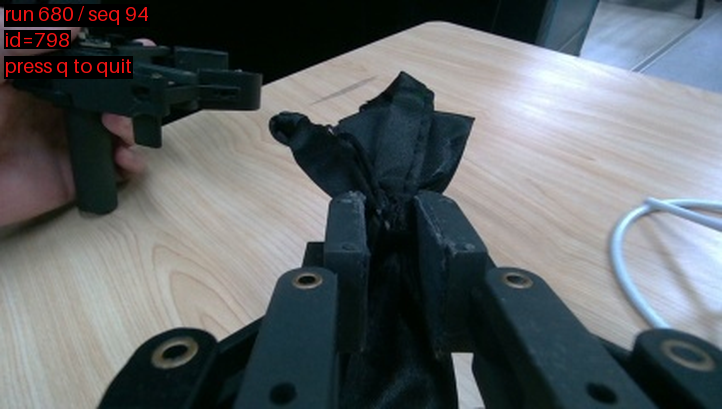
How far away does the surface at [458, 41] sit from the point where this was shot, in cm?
I'd estimate 46.6 cm.
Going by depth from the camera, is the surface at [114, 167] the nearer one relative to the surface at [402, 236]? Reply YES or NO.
NO
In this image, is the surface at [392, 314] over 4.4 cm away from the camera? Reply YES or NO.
YES
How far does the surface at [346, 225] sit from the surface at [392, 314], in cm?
Estimated: 2.7 cm.
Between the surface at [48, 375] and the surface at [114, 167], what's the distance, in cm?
Just about 13.8 cm.
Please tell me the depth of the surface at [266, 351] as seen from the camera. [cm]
Depth: 5.3 cm.
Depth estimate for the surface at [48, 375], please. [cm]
That's 17.8 cm.
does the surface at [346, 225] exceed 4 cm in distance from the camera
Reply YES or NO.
YES
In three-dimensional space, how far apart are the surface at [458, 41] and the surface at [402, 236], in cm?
Close to 43.8 cm.
